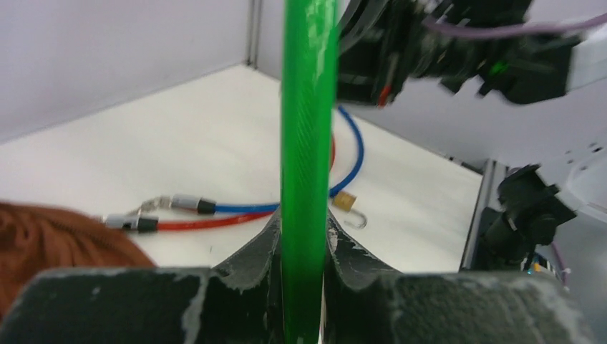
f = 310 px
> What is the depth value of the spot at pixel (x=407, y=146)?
0.716 meters
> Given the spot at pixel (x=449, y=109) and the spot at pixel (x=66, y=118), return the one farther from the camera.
The spot at pixel (x=449, y=109)
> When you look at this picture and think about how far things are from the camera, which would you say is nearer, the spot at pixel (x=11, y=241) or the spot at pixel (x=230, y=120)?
The spot at pixel (x=11, y=241)
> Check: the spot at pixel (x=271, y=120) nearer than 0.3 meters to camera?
No
